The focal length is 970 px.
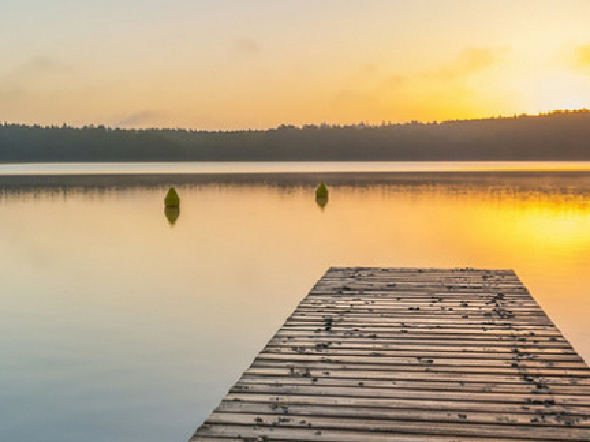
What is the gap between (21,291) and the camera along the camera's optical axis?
17.4m

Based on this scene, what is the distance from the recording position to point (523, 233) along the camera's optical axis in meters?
31.8

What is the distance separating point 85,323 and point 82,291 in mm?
3534

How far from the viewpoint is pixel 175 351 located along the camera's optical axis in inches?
496

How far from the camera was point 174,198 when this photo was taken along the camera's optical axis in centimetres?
4018

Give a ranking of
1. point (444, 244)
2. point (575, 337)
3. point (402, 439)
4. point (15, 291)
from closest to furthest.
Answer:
point (402, 439)
point (575, 337)
point (15, 291)
point (444, 244)

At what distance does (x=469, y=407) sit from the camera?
8.11 m

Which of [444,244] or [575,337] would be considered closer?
[575,337]

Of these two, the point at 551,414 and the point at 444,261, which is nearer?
the point at 551,414

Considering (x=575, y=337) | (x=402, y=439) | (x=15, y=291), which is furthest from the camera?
(x=15, y=291)

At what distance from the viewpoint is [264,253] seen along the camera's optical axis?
25.3 metres

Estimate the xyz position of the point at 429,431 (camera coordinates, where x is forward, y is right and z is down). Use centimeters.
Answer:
(731, 95, 152)

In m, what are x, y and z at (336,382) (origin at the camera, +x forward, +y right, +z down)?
(8.87, 0.36, 1.44)

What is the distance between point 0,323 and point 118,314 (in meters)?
2.00

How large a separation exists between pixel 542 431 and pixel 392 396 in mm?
1361

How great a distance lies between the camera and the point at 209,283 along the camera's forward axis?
63.7ft

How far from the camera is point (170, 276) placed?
20.2m

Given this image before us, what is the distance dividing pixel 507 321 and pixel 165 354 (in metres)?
4.27

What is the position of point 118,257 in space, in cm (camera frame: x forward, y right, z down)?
(2341, -430, 90)

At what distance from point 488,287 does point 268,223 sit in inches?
752

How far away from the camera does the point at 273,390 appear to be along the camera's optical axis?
850cm

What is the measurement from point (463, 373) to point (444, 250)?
17.7 meters
